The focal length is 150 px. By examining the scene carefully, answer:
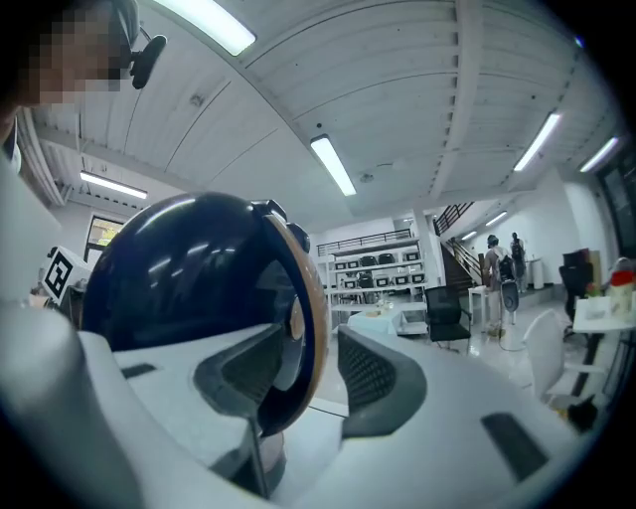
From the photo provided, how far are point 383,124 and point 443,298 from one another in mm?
2345

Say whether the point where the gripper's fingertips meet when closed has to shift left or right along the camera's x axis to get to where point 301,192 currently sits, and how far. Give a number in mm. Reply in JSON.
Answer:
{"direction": "left", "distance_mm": 158}

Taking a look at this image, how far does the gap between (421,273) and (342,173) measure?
220.8 centimetres

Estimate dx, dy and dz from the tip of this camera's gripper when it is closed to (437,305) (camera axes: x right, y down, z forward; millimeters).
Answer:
(1711, 660, 1493)

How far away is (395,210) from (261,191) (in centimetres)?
287.3

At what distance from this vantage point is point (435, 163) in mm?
1810

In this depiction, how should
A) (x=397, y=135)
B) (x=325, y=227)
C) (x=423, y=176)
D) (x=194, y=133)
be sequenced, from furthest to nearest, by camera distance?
(x=325, y=227), (x=423, y=176), (x=397, y=135), (x=194, y=133)

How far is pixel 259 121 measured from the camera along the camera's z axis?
126.6cm

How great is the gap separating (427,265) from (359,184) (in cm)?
211.0

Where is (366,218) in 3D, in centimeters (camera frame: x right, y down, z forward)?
(133.6, -82.7, 344.4)

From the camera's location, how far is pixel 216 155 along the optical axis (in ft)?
5.234

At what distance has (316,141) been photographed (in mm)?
1276

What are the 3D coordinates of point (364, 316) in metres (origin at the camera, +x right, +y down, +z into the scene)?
(0.772, 0.925, 2.002)

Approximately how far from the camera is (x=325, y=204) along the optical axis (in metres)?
3.096

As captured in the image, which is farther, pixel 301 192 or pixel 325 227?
pixel 325 227

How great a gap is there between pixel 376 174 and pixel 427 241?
5.759ft

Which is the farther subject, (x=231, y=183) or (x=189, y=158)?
(x=231, y=183)

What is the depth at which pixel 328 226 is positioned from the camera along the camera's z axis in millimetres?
3906

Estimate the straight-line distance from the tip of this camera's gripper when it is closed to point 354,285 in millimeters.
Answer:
3068

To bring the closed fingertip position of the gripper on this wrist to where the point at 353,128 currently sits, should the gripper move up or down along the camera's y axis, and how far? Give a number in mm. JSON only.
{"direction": "up", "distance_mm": 1501}

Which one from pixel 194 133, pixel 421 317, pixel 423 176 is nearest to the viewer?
pixel 194 133

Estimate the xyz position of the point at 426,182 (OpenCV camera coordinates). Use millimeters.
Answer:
(2224, -1344, 2303)

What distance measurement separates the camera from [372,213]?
338.1 centimetres

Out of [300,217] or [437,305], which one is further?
[300,217]

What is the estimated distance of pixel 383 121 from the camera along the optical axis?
4.254 ft

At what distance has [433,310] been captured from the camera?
1.596 meters

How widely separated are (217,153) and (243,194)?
989 millimetres
